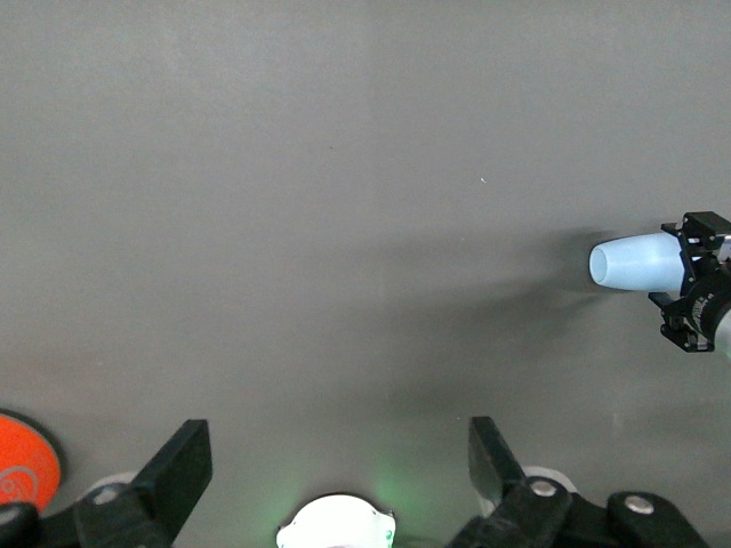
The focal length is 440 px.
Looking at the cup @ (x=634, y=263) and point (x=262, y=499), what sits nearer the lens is the cup @ (x=634, y=263).
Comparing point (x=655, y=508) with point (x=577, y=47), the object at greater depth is point (x=577, y=47).
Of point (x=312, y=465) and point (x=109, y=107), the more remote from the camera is point (x=312, y=465).
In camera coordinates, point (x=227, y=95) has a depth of 494 millimetres.
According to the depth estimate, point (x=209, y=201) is 529 millimetres from the camera.
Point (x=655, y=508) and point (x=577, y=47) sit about 558 millimetres from each other.
